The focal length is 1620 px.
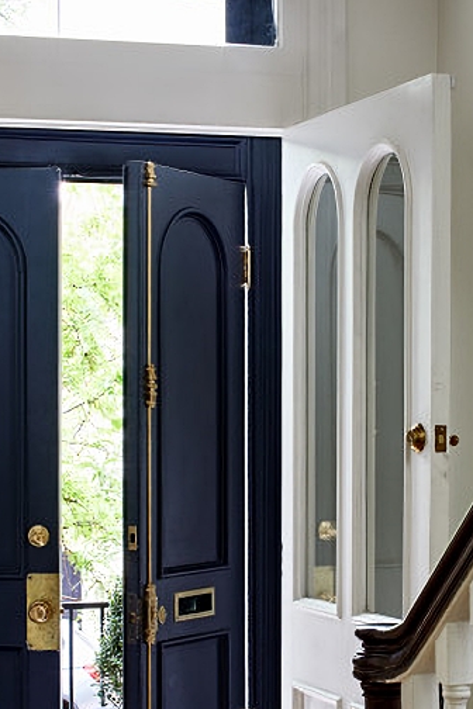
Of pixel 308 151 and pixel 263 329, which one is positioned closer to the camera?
pixel 308 151

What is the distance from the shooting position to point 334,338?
469cm

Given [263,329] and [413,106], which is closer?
[413,106]

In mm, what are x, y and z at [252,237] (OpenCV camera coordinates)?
(61, -442, 6095)

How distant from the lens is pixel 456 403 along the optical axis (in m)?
4.85

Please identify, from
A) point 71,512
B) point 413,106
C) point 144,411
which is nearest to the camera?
point 413,106

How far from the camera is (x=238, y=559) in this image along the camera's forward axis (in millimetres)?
6029

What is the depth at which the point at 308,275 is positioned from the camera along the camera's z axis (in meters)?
4.82

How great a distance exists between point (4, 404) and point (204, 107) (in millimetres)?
1498

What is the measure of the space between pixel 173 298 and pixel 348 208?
1399 mm

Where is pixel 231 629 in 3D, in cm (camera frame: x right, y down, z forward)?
(-2, 102, 597)

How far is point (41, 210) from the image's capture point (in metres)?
5.75

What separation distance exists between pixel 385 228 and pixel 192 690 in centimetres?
217

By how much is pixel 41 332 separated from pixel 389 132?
6.33 ft

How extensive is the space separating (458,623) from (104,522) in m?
5.22

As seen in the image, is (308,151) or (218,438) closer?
(308,151)

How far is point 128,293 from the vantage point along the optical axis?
5.64 m

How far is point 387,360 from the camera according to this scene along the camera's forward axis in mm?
4406

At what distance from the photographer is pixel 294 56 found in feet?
16.0

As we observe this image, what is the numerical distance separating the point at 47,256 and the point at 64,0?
1.24 m

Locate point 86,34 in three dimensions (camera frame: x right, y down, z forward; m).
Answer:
(-0.44, -0.94, 4.77)

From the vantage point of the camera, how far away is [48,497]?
577 centimetres

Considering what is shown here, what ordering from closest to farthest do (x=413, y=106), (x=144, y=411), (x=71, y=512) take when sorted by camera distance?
(x=413, y=106), (x=144, y=411), (x=71, y=512)
